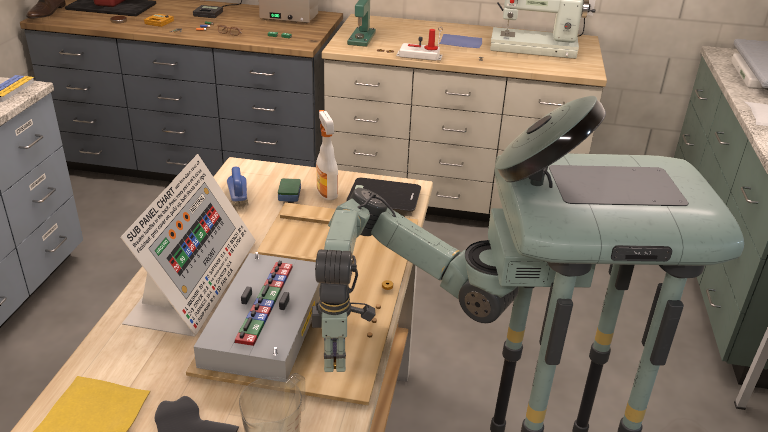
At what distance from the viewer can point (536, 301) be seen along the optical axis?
3.31 metres

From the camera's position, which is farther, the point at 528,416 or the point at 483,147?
the point at 483,147

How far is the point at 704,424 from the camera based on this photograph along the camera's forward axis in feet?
8.92

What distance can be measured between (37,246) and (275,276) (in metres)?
1.71

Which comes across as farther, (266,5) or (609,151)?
(609,151)

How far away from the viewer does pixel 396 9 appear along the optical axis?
390.1 centimetres

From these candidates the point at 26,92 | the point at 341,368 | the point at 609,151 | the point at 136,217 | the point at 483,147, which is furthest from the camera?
the point at 609,151

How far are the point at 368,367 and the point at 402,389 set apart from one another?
1.19 metres

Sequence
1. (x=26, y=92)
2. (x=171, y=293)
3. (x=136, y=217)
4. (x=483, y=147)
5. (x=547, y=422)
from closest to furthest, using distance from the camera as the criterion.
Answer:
(x=171, y=293) → (x=547, y=422) → (x=26, y=92) → (x=483, y=147) → (x=136, y=217)

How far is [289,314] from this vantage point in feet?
5.64

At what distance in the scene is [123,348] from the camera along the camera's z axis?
5.639 feet

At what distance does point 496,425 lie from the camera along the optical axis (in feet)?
7.05

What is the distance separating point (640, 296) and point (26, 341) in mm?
2666

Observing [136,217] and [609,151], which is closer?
[136,217]

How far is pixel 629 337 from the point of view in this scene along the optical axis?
3120mm

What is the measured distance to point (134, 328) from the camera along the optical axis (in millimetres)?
1779

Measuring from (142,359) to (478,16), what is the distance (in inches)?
108.86

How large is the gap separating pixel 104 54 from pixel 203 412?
2.63 meters

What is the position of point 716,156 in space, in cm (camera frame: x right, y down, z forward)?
(148.6, -26.6, 326.6)

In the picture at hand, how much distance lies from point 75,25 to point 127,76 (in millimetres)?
340

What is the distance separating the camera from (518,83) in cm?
334.7

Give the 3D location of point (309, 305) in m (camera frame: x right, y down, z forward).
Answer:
(-0.179, 0.215, 1.753)

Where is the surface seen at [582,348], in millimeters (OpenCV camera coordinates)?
(829, 553, 3050)
